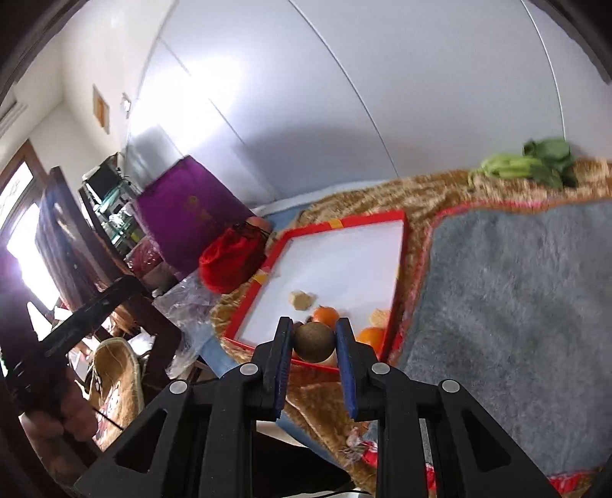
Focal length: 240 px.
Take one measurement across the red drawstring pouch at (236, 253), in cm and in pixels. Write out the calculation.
Actual size ≈ 17.8 cm
Edges: (205, 285), (261, 229)
Size in the image = √((261 - 205)² + (285 - 229)²) = 79 px
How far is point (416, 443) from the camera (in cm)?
4.4
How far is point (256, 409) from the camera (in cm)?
6.5
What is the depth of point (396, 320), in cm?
25.7
